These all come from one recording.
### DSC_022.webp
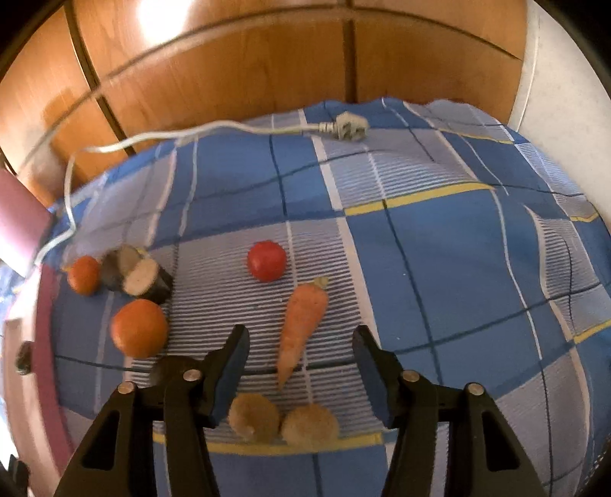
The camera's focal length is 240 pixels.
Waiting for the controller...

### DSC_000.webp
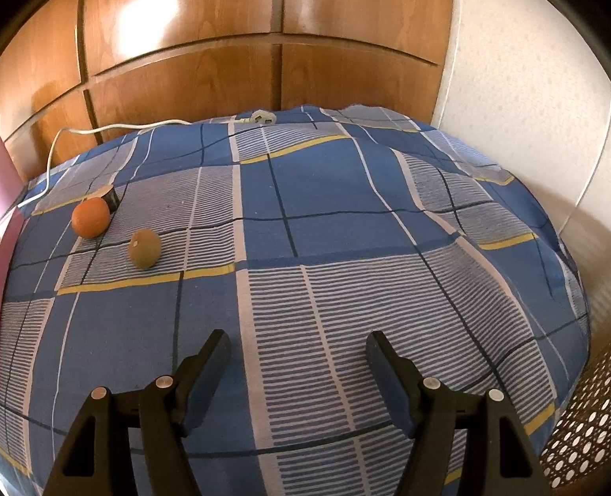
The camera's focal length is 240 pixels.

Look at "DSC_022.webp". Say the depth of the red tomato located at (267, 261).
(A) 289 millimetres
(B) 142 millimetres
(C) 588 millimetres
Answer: B
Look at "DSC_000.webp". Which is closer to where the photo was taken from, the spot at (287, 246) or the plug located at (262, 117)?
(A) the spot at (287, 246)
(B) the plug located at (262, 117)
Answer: A
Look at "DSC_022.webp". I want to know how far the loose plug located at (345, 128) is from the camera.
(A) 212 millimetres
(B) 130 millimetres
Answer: A
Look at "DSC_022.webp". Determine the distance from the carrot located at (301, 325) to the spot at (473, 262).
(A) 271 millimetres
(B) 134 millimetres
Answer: B
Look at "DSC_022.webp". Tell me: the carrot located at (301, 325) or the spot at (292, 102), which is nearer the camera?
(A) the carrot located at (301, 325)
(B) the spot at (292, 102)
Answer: A
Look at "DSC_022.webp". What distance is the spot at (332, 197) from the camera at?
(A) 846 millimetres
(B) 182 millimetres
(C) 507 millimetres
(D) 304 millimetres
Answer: B
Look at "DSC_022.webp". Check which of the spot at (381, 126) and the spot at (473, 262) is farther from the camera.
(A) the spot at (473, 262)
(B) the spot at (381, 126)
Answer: B
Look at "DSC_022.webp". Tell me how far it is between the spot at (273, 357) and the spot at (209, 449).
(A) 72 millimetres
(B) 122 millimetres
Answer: A
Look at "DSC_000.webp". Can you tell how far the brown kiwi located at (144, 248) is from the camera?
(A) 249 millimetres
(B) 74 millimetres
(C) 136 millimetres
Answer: C
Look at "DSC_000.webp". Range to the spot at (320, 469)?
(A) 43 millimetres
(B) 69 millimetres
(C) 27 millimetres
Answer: B
